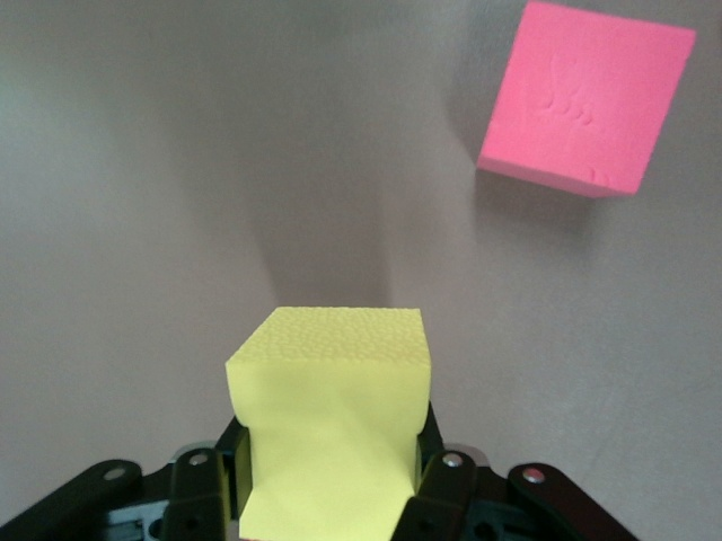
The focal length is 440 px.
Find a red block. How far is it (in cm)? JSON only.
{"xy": [587, 95], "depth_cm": 16.5}
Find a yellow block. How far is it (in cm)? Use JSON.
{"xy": [329, 418], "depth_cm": 12.9}
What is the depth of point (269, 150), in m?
0.255
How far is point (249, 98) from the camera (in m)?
0.253
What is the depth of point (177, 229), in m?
0.276
